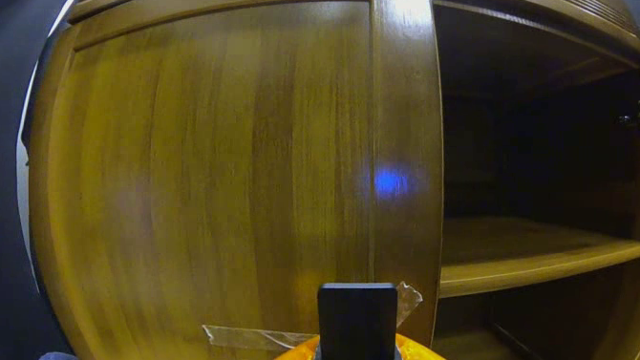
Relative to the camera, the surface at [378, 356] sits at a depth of ten centimetres.
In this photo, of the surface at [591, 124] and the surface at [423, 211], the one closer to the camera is the surface at [423, 211].
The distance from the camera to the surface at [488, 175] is forty-three centimetres.
